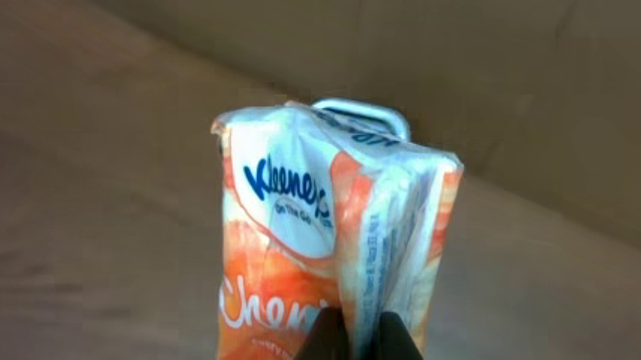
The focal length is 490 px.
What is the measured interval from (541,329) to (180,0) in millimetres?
461

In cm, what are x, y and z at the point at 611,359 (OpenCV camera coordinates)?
(24.4, 15.1, 39.1)

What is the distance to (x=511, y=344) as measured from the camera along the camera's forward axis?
39.7cm

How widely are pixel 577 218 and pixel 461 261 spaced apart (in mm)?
125

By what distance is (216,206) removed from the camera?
0.46 meters

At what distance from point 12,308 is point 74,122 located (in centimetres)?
17.9

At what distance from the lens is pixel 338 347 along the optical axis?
77 mm

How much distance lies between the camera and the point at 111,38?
54.8 cm

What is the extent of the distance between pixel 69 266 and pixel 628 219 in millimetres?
490

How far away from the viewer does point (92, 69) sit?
1.732 feet

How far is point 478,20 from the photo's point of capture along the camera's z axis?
1.096 feet

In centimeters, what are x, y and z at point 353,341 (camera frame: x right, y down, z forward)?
(0.6, 2.8, 8.6)

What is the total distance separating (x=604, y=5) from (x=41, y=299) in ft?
1.54

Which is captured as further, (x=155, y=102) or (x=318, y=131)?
(x=155, y=102)

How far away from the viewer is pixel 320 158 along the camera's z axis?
3.66 inches

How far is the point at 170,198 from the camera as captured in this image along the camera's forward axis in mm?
459

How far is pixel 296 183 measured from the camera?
0.318 feet

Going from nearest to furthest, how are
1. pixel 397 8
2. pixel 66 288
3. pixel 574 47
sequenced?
pixel 574 47
pixel 397 8
pixel 66 288

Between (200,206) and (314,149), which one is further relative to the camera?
(200,206)

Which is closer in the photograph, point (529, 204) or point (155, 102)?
point (529, 204)

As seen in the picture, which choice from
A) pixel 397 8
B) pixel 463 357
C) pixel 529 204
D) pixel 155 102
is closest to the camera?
pixel 397 8

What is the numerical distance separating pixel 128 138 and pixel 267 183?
42.8cm

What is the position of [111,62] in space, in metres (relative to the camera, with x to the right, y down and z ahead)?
(-0.219, -0.126, 0.532)
